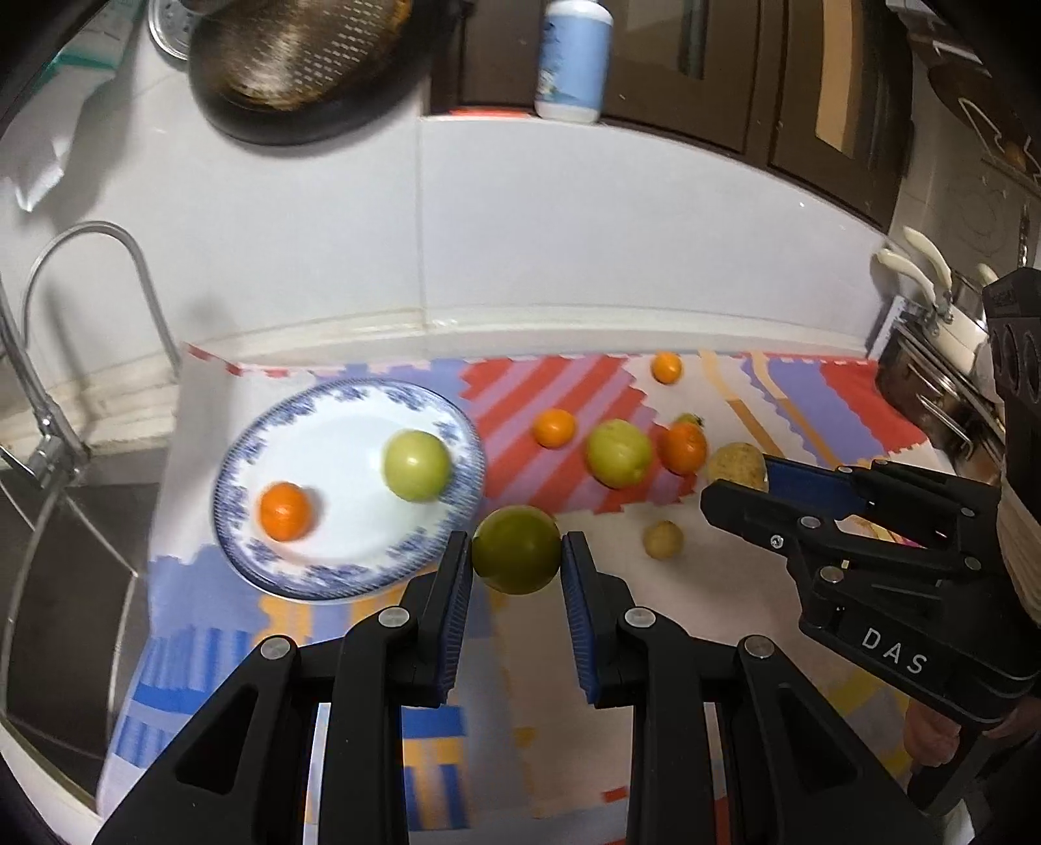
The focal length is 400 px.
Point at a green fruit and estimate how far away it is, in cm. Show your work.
Position in the image: (516, 550)
Edges: (471, 550), (561, 550)
Apparent span = 561 − 471 = 90 px
Actual span ≈ 2.6 cm
Distance from the camera = focal length × actual span / apparent span = 400 × 2.6 / 90 = 11.6 cm
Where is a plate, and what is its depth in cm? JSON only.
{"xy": [449, 426], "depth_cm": 32.1}
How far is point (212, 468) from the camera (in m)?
0.27
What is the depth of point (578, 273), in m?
0.36
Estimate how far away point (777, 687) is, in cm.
5.1
